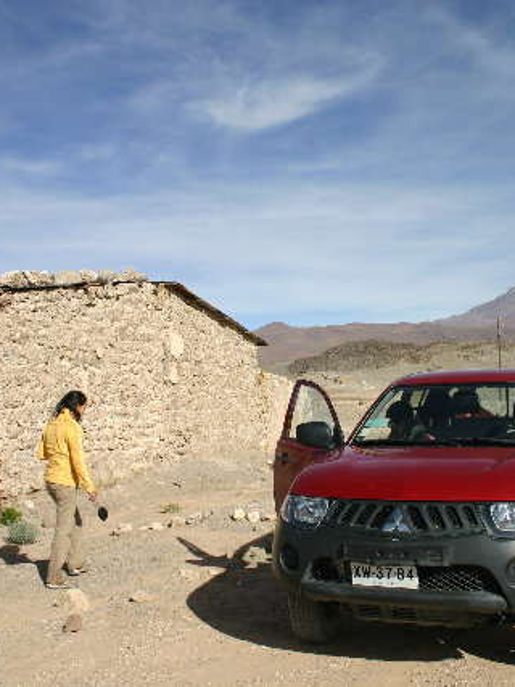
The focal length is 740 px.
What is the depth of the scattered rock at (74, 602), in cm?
568.0
